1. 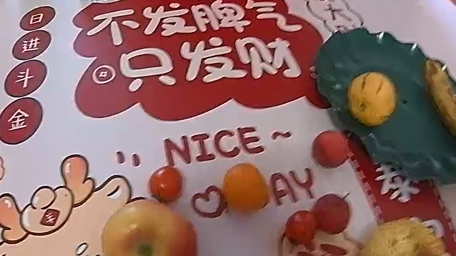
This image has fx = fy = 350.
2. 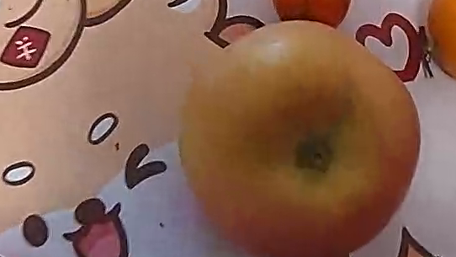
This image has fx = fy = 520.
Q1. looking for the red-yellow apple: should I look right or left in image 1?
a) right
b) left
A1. b

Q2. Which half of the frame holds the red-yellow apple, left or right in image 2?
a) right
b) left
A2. a

